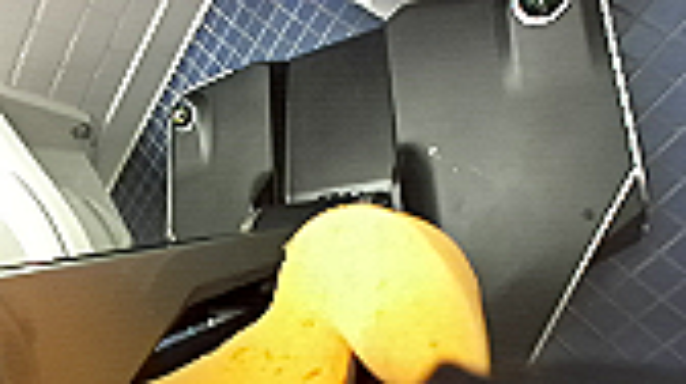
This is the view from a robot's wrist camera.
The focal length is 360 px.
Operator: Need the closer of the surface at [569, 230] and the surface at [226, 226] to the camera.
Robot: The surface at [569, 230] is closer to the camera.
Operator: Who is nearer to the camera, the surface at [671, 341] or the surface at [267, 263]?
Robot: The surface at [267, 263] is closest.
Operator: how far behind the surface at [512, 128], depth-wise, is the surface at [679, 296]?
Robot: 181 mm more distance.
